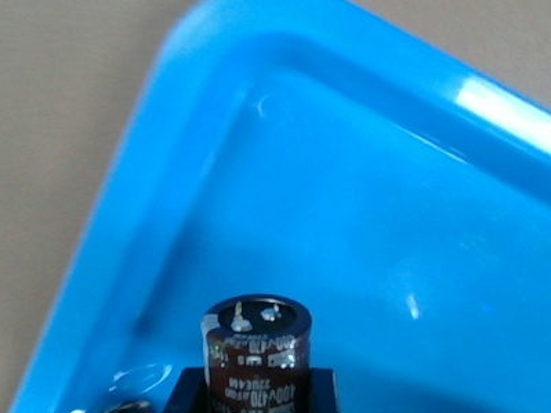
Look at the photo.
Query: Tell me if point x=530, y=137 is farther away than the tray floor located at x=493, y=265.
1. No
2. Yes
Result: 1. No
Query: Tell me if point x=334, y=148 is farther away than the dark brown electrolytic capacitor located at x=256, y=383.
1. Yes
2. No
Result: 1. Yes
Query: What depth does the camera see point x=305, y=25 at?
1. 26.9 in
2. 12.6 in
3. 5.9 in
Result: 3. 5.9 in
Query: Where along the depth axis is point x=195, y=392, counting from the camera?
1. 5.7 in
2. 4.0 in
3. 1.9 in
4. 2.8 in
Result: 1. 5.7 in
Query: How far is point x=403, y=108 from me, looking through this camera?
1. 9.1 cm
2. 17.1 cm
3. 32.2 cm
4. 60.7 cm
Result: 2. 17.1 cm
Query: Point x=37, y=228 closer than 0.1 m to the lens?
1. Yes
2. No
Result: 2. No
